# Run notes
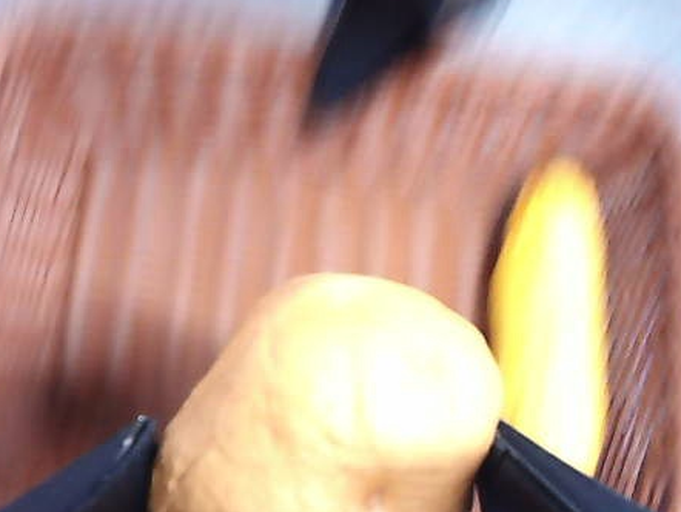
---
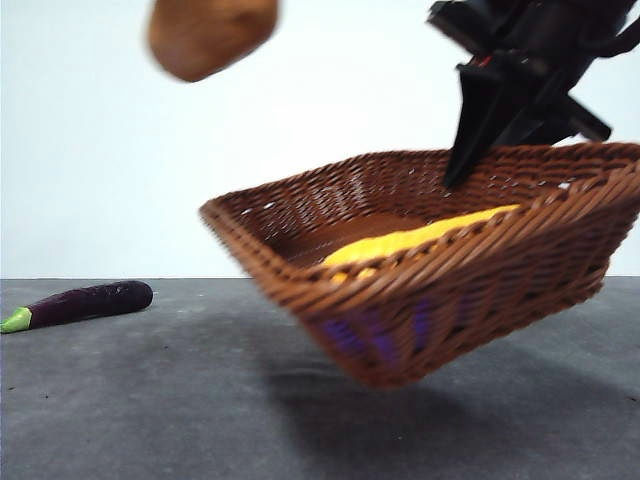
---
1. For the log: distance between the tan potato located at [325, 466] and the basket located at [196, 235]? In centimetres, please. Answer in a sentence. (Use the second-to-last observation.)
It's about 25.5cm.
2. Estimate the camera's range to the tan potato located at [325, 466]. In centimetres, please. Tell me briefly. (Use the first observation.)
Around 9.8cm.
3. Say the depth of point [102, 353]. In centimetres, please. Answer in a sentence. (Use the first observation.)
The depth is 32.1cm.
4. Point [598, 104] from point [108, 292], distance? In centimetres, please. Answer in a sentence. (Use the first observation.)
It comes to 24.7cm.
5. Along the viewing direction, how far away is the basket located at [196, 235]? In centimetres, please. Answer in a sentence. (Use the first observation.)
Its depth is about 34.0cm.
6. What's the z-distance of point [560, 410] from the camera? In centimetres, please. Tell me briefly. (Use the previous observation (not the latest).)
30.7cm, roughly.
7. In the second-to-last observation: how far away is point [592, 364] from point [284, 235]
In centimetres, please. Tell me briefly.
Somewhere around 15.5cm.
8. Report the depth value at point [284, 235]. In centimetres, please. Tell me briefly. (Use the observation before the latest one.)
34.3cm.
